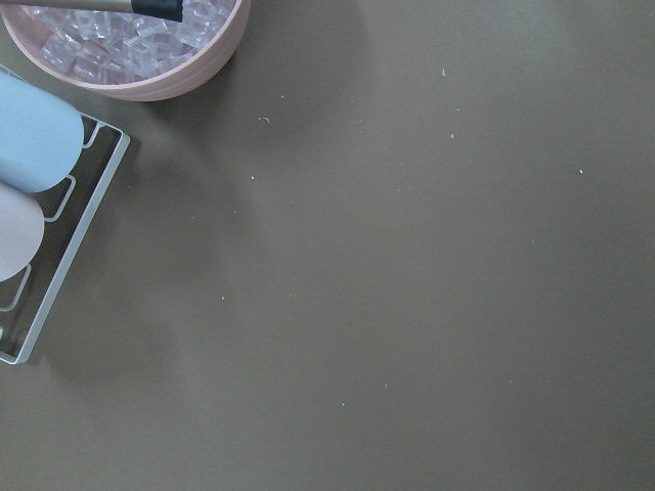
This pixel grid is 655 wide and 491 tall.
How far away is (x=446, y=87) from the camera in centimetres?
42.3

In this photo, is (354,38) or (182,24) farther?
(354,38)

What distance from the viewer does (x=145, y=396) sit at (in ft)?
1.35

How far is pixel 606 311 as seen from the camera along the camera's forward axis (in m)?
0.39

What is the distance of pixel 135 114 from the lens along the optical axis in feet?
1.45

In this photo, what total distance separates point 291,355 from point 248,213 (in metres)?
0.13

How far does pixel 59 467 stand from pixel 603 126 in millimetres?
555

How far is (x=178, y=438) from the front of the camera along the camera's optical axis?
0.41 metres

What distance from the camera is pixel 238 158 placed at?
1.408ft

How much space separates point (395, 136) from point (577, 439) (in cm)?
29.3

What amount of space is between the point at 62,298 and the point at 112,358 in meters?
0.07

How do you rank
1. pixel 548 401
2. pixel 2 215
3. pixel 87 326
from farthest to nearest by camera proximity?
pixel 87 326, pixel 548 401, pixel 2 215

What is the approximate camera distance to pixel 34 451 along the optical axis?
41.3cm

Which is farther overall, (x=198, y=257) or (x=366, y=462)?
(x=198, y=257)

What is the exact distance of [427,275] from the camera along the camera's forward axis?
16.00 inches

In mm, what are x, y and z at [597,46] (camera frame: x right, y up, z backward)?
(238, 178, -419)

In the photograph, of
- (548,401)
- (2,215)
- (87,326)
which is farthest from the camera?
(87,326)

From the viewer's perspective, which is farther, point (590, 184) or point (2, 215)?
point (590, 184)

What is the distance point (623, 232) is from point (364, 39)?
0.922 feet

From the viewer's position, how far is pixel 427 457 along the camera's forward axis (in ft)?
1.28

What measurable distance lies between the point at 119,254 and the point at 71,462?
0.18 meters

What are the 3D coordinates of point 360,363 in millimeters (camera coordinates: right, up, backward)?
(28, -97, -402)

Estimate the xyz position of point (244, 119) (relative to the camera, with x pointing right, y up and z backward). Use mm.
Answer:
(-76, 118, -433)
